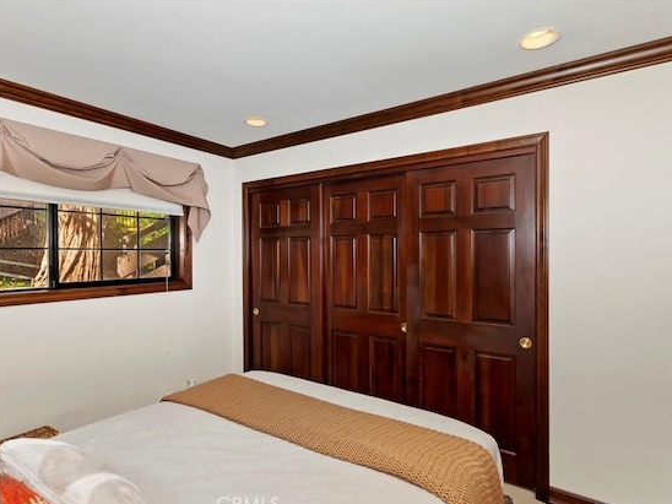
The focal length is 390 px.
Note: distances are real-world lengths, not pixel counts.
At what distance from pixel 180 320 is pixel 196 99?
1.80 meters

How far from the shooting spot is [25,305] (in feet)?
7.73

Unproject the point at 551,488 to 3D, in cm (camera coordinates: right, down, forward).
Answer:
(123, 136, 224)

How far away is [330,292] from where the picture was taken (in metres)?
3.21

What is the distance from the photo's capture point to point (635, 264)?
6.65 ft

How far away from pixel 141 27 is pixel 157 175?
1.46 metres

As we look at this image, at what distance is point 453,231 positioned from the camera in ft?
8.47

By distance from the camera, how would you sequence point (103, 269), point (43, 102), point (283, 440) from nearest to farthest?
point (283, 440), point (43, 102), point (103, 269)

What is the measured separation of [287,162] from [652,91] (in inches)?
97.5

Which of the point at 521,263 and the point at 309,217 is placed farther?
the point at 309,217

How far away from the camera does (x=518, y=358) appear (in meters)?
2.36

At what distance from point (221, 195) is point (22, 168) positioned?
5.27 feet

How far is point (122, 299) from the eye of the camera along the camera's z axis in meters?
2.87

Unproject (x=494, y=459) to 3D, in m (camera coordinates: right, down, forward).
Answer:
(0.66, 0.86, 1.62)

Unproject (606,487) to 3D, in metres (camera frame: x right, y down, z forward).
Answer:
(1.45, 1.27, 2.10)

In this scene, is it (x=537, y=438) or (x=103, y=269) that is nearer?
(x=537, y=438)

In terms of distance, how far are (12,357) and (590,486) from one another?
3.40 meters

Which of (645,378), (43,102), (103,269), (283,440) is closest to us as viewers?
(283,440)

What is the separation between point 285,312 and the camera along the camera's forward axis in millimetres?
3467

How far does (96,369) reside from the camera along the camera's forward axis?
106 inches

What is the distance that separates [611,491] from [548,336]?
85 cm

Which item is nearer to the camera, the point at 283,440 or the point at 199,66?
the point at 283,440

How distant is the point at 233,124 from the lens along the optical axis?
304 centimetres
